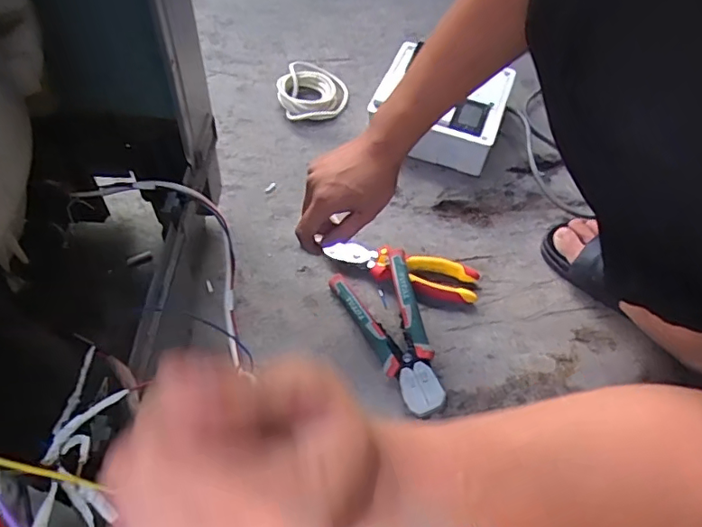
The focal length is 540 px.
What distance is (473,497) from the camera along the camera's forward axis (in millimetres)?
239

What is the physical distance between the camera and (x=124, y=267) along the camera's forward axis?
707 mm

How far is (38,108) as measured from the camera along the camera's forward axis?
492mm

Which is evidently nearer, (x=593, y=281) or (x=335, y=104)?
(x=593, y=281)

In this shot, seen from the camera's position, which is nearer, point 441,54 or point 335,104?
point 441,54

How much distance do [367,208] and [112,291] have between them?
0.348m

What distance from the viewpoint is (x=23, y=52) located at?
0.441m

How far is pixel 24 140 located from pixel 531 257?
61.3cm

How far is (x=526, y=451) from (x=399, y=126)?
35.7 cm

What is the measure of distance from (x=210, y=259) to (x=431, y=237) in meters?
0.302

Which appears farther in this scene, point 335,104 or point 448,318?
point 335,104

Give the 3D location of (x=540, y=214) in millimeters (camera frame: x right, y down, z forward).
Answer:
(284, -74, 815)

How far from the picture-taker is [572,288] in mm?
730

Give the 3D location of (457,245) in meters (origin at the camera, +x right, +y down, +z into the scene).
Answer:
(0.148, -0.026, 0.758)

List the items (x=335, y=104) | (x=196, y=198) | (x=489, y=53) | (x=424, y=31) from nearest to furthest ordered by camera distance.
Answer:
(x=489, y=53)
(x=196, y=198)
(x=335, y=104)
(x=424, y=31)

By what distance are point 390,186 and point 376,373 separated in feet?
0.719

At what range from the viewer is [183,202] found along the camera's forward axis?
0.550 m

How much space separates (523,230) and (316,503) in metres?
0.693

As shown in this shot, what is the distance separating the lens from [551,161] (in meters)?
0.867

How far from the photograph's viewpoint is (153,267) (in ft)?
2.323

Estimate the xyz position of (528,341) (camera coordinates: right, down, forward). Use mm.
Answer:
(220, 97, 675)

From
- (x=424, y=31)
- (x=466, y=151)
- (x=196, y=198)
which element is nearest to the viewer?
(x=196, y=198)

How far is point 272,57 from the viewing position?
1.000 m
